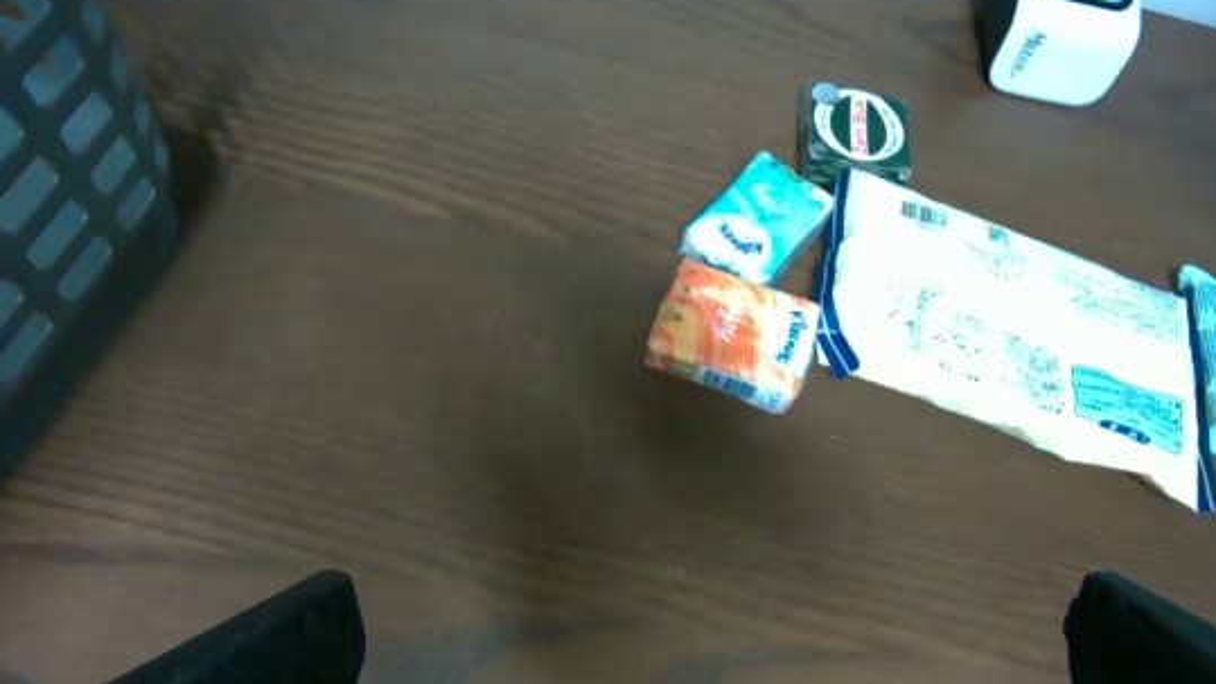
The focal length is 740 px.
1. To pick up the orange box at pixel (732, 335), how wide is it across? I need it in inches. Round it.
3 inches.
2. How wide is the teal packet at pixel (752, 231) from the gripper's point of view? I need it in inches. Round it.
2 inches.
3. From the camera, how far is the teal packet at pixel (752, 231)? I need it in inches. Round it.
15 inches.
4. What's the depth to the orange box at pixel (732, 335)? I need it in inches. Round it.
14 inches.
